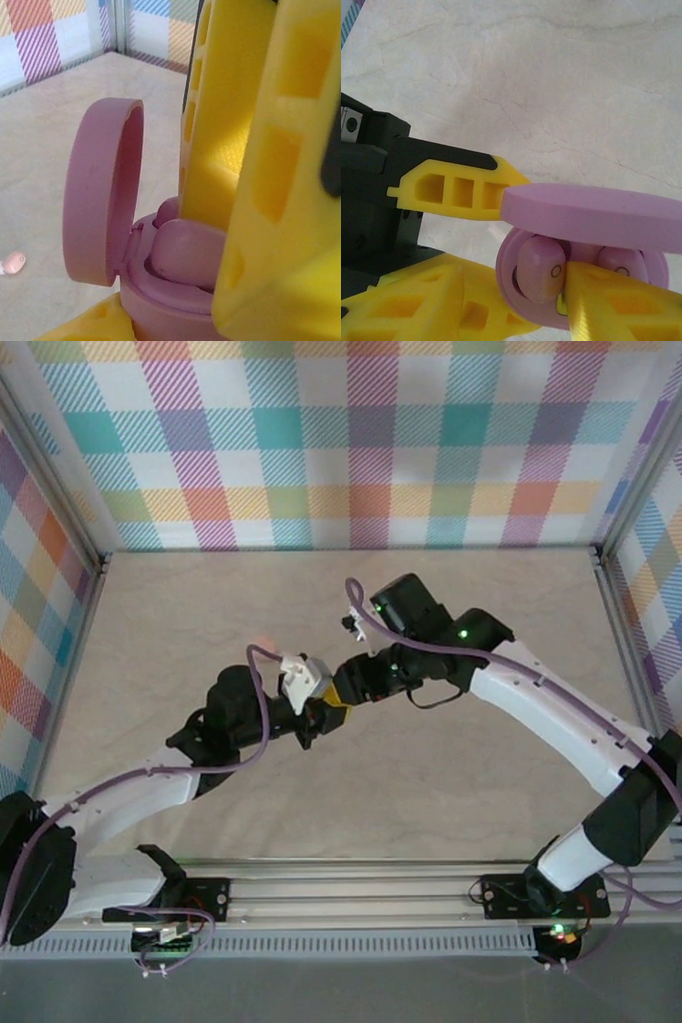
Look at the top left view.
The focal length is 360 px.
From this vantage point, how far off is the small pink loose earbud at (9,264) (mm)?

336

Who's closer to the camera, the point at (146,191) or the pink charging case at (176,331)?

pink charging case at (176,331)

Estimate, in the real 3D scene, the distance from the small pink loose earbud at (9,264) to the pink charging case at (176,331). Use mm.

311

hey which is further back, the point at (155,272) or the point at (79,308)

point at (79,308)

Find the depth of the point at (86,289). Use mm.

328

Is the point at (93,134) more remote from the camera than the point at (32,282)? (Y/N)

N

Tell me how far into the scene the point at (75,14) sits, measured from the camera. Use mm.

717

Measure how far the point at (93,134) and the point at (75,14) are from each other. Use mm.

734

